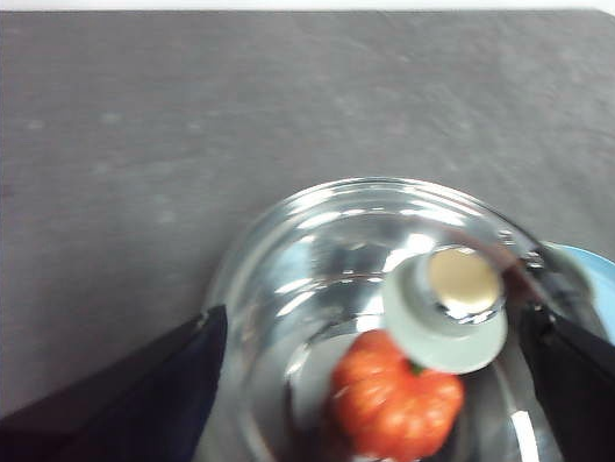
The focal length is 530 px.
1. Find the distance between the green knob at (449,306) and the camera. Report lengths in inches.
9.9 in
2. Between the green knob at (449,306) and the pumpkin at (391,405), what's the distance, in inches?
3.2 in
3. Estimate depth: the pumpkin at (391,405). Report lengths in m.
0.295 m
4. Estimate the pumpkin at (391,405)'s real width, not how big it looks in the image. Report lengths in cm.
7.6 cm
